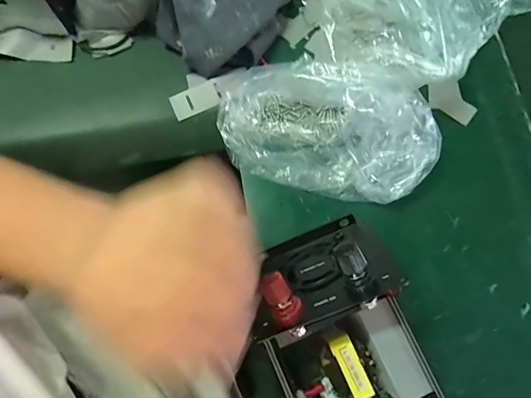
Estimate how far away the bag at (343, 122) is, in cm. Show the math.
Opposite edges: (222, 98), (438, 158)
Real span ≈ 20.2 cm
Span in the image = √((438 − 222)² + (158 − 98)²) = 224 px
Focal length ≈ 370 px
Distance from the camera = focal length × real span ÷ span in the image = 370 × 20.2 ÷ 224 = 33.4 cm
